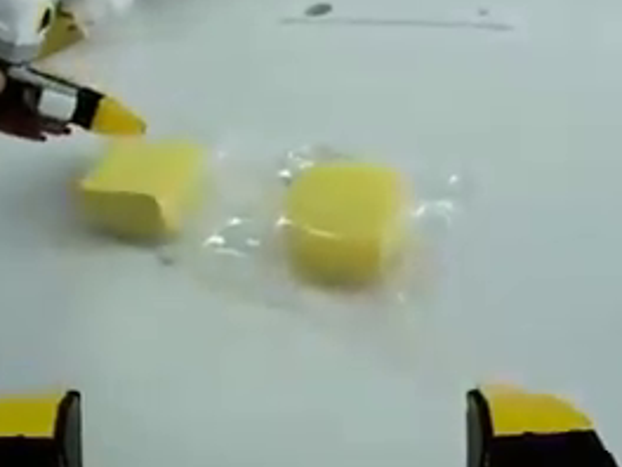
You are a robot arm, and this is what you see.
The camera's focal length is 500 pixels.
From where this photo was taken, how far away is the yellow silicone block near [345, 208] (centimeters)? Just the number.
30.0
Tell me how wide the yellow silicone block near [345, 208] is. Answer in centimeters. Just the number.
7.4
